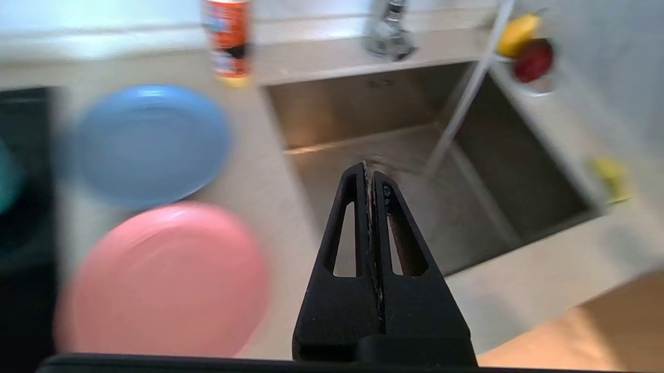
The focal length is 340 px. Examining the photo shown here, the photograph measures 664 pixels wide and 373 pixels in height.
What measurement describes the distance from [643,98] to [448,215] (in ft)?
1.345

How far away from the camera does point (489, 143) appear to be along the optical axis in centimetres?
79.5

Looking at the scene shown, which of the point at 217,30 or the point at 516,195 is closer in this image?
the point at 217,30

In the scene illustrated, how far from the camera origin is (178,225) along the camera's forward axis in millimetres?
422

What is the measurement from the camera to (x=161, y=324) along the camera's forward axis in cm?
36.4

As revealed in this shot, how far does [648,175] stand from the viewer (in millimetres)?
609

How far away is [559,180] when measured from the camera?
652 millimetres

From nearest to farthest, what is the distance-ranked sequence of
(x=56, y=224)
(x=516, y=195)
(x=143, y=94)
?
(x=56, y=224) < (x=143, y=94) < (x=516, y=195)

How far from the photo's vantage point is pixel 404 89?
2.484 ft

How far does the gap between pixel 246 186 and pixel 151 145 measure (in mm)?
152

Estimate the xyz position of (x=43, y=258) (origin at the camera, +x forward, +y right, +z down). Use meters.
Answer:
(0.375, -0.328, 0.077)

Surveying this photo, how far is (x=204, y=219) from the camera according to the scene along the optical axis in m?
0.428

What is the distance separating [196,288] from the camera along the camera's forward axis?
39.0 cm

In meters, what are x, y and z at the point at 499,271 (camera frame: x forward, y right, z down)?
(0.480, 0.236, 0.117)

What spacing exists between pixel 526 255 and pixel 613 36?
469 mm

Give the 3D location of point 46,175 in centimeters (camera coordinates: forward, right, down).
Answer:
(42.8, -36.9, -1.9)

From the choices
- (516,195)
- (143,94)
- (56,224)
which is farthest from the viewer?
(516,195)

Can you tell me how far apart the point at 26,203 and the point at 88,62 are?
0.865 feet

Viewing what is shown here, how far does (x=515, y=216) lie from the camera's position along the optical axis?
0.760 m

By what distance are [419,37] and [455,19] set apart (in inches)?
3.94

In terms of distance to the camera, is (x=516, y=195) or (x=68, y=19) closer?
(x=68, y=19)

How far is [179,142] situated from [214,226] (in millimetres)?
155

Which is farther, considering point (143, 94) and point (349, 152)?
point (349, 152)
